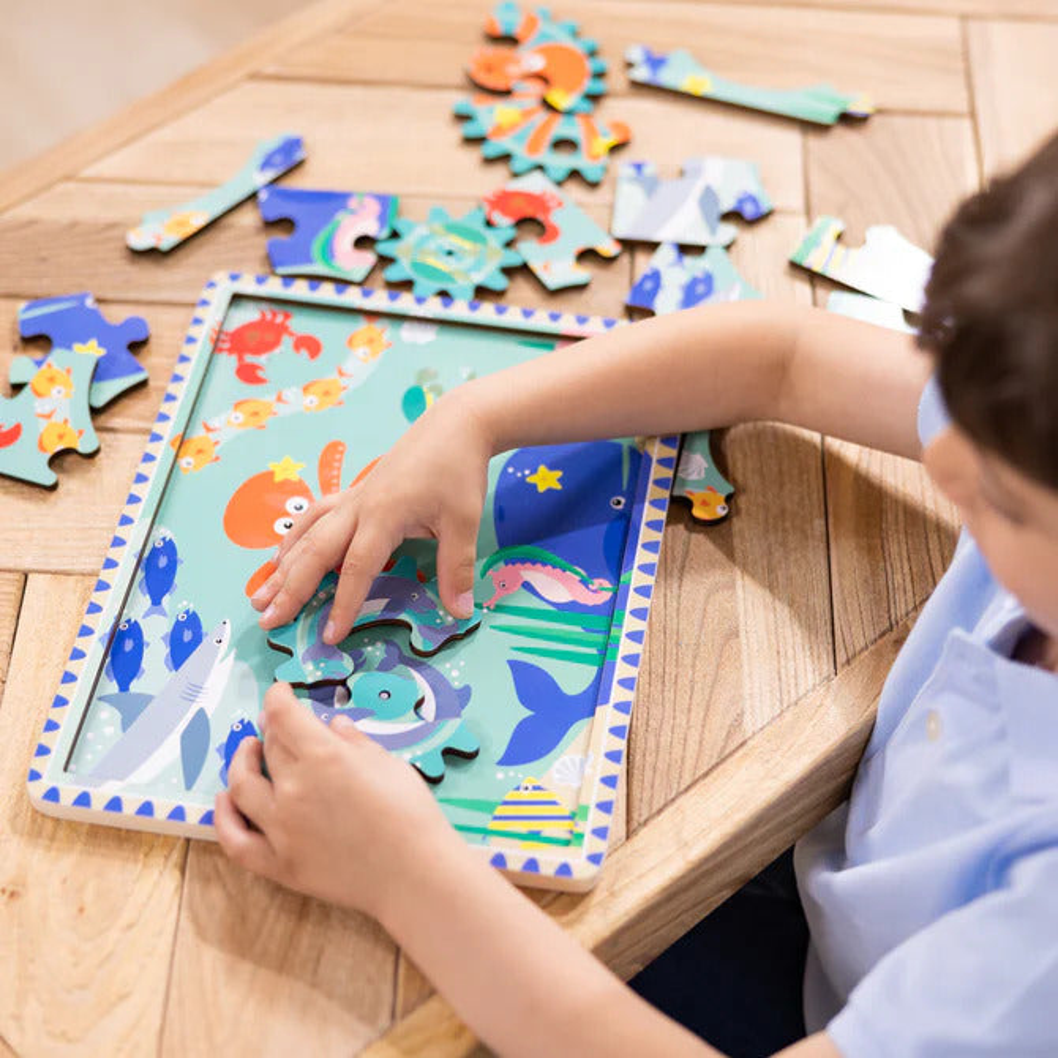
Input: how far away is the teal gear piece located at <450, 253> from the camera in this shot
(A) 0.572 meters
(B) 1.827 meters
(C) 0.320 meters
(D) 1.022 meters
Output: (D)
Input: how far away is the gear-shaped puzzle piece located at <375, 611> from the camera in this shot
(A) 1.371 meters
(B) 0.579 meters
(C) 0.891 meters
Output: (C)
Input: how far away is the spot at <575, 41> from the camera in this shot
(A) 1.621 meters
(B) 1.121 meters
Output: (B)
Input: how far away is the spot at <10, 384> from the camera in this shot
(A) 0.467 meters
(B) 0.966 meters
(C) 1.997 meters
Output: (B)
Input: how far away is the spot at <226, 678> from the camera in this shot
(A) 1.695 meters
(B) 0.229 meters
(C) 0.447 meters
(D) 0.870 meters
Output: (D)
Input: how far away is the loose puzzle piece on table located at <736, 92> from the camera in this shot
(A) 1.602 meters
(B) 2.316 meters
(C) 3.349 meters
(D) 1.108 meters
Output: (D)
